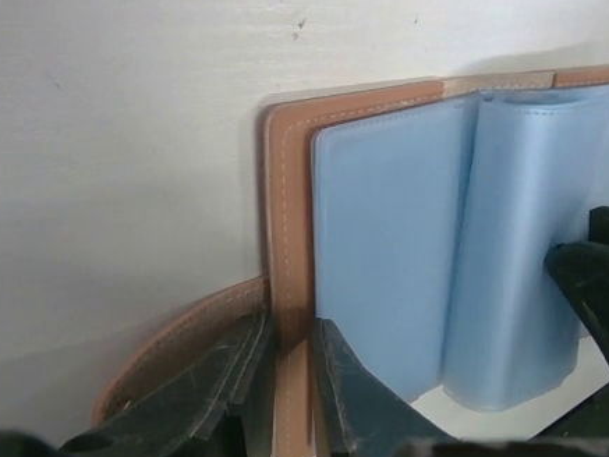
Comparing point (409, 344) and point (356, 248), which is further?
point (409, 344)

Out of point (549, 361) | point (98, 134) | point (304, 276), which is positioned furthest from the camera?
point (549, 361)

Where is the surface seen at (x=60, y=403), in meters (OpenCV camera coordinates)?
(-0.050, 0.036, 0.123)

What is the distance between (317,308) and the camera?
154mm

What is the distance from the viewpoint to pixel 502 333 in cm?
18.4

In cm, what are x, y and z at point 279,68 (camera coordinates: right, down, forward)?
(-0.5, -3.4, 13.1)

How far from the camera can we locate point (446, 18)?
15.8 centimetres

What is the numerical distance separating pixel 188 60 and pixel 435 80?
0.072 metres

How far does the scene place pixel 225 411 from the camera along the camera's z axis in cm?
8.5

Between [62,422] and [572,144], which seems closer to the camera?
[62,422]

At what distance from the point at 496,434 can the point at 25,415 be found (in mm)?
206

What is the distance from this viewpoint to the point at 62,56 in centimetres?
10.4

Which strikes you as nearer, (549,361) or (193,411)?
(193,411)

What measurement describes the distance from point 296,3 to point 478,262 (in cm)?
9.4

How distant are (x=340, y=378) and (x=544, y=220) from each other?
102mm

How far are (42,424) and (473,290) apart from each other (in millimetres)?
125

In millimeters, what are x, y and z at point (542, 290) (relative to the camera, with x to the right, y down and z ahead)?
(74, 19, 185)

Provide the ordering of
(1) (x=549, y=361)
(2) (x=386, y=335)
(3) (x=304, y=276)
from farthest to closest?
(1) (x=549, y=361)
(2) (x=386, y=335)
(3) (x=304, y=276)

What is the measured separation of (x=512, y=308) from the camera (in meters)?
0.181

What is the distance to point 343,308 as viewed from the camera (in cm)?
16.0

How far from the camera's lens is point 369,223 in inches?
6.12

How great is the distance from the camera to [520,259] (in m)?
0.175

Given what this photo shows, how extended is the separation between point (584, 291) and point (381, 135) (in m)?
0.079
